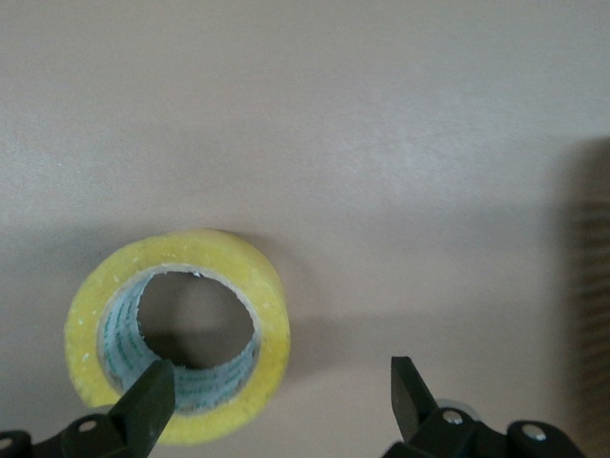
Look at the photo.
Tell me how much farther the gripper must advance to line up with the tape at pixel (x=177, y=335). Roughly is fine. 66 mm
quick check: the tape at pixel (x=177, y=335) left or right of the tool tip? left
